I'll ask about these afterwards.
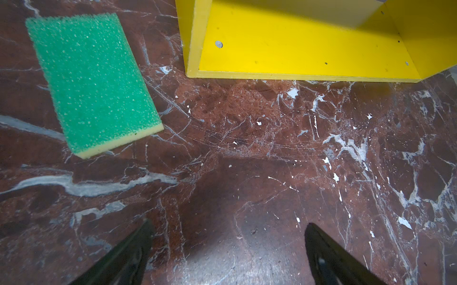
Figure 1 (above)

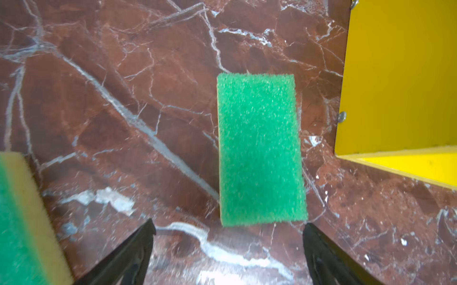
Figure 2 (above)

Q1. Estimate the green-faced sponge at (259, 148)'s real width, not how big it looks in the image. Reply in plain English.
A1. Around 6.8 centimeters across.

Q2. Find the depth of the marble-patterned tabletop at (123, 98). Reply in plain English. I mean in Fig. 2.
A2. Maybe 14.3 centimeters.

